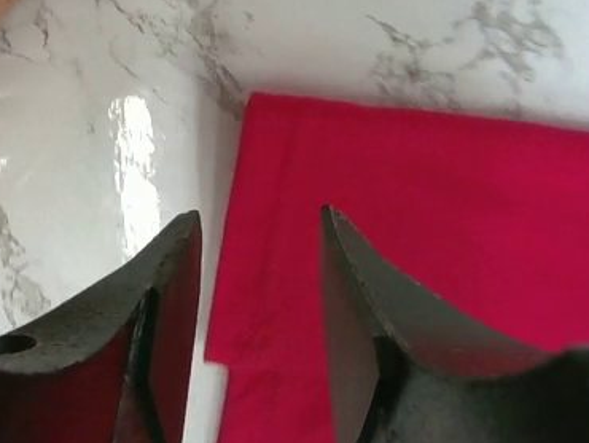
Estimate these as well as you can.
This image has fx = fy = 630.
- so is the red cloth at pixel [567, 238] left of the tool tip or what
- No
- What forward distance along the gripper's axis separates the fingertips from the red cloth? Use inches.
- Roughly 1.5 in.
